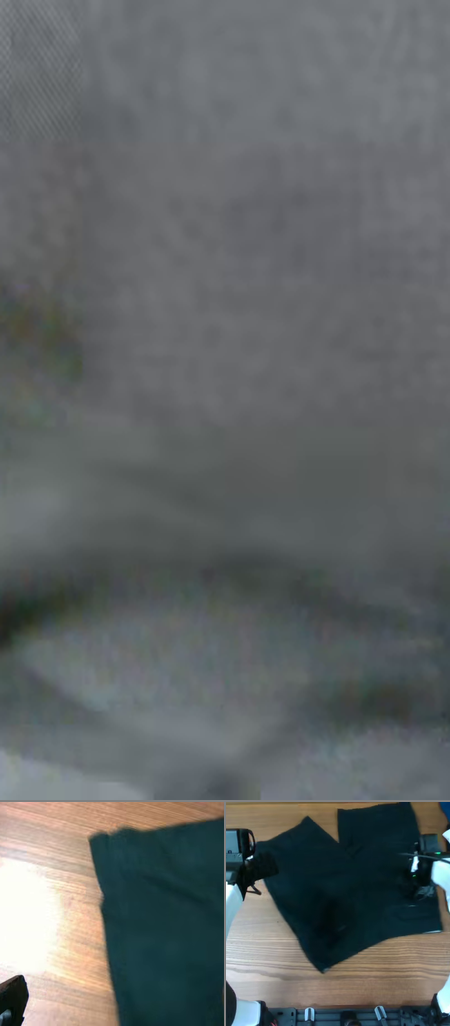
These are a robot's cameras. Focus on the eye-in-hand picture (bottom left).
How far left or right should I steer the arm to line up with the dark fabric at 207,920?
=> 11.0 cm right
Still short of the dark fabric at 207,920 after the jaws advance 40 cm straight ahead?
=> no
